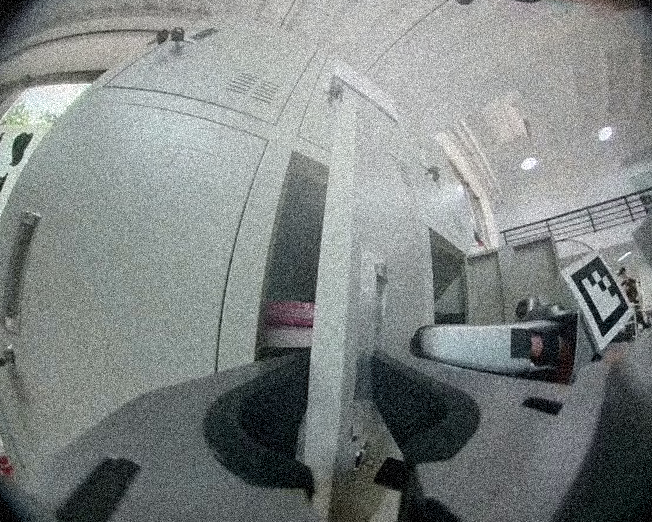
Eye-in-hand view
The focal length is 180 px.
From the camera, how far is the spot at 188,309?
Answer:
about 113 mm
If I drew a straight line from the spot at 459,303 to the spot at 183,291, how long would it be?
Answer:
about 627 mm
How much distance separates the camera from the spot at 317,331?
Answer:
about 85 mm
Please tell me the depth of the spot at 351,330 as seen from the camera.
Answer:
about 83 mm
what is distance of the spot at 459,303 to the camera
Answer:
about 454 mm
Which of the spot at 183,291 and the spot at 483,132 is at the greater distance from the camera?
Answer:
the spot at 483,132
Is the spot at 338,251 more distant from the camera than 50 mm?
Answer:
yes
